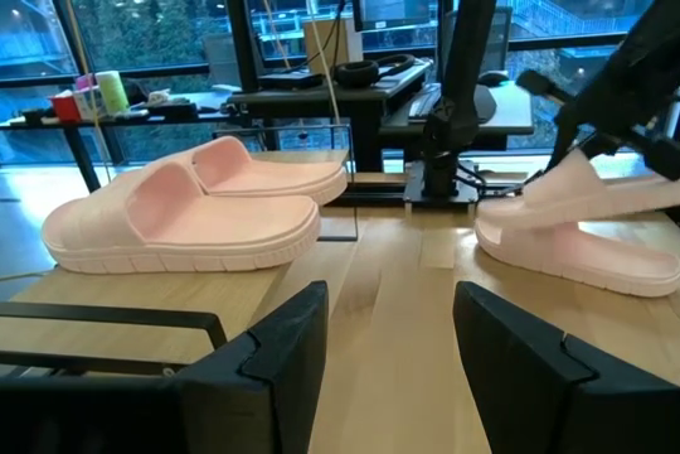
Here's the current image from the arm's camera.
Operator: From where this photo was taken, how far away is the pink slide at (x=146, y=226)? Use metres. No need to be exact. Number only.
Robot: 0.32
